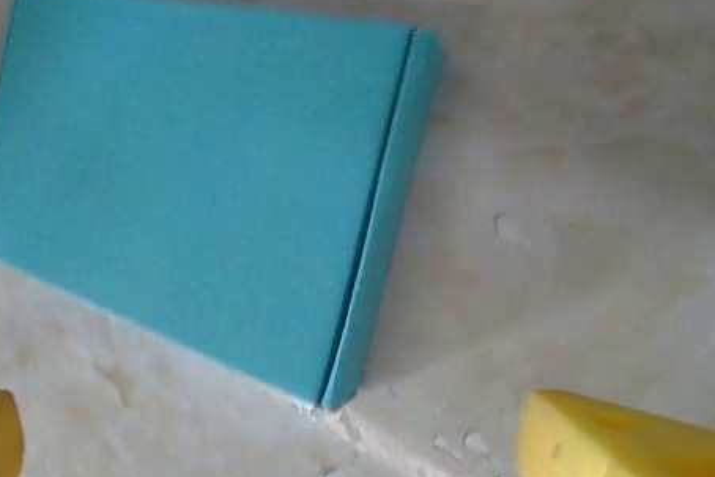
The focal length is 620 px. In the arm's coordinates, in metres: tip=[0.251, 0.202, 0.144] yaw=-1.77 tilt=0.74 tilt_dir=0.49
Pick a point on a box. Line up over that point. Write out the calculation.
Box: pixel (197, 164)
Where the gripper would land: (467, 323)
Gap right in the picture ≈ -0.089 m
Gap up in the picture ≈ 0.057 m
Picture right, in the arm's axes = (cos(yaw), sin(yaw)) = (cos(-1.77), sin(-1.77)) = (-0.198, -0.980)
Picture up, in the arm's axes = (-sin(yaw), cos(yaw)) = (0.980, -0.198)
Move = gap right × picture right + gap up × picture up = -0.089 × (-0.198, -0.980) + 0.057 × (0.980, -0.198) = (0.073, 0.076) m
New position = tip + move = (0.251, 0.202) + (0.073, 0.076) = (0.324, 0.278) m
Distance to move = √(0.073² + 0.076²) = 0.105 m
Already lined up (within 0.02 m)? 0.105 ≥ 0.02, so no
